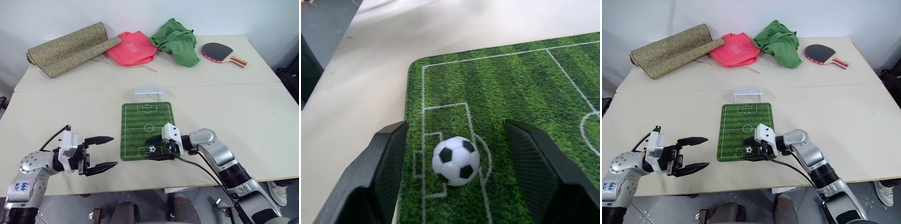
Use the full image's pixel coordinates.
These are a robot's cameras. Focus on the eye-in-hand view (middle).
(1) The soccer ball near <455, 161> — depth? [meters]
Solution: About 0.086 meters.
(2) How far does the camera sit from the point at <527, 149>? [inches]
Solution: About 3.2 inches.
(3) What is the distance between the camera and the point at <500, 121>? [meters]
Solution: About 0.113 meters.
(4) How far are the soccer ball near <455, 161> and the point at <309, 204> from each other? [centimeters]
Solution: About 8.6 centimeters.
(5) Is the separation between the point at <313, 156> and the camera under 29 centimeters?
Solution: Yes.
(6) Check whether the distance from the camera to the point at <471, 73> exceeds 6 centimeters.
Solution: Yes.
